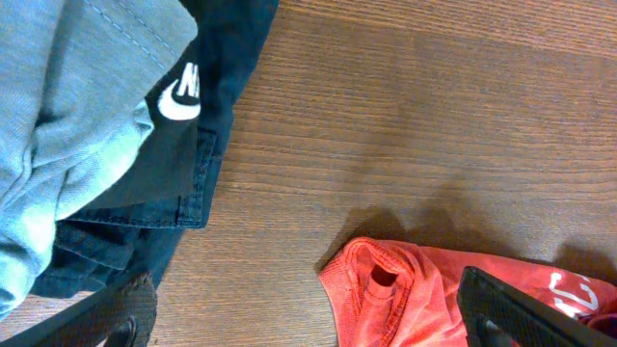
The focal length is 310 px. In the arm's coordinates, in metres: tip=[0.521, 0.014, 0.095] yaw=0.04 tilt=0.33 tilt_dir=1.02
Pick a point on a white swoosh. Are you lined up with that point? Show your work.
White swoosh: pixel (176, 111)
Going straight down, the gripper lands at: (276, 199)
Offset right in the image ≈ -0.045 m
Offset up in the image ≈ 0.052 m
Image right, in the arm's axes = (cos(yaw), sin(yaw)) = (cos(0.04), sin(0.04)) = (0.999, 0.040)
Image up, in the arm's axes = (-sin(yaw), cos(yaw)) = (-0.040, 0.999)
Move = offset right × image right + offset up × image up = -0.045 × (0.999, 0.040) + 0.052 × (-0.040, 0.999) = (-0.047, 0.050) m
New position = tip + move = (0.521, 0.014) + (-0.047, 0.050) = (0.474, 0.064) m
Distance to move = √((-0.047)² + 0.050²) = 0.069 m
Lined up (within 0.02 m)? 0.069 ≥ 0.02, so no
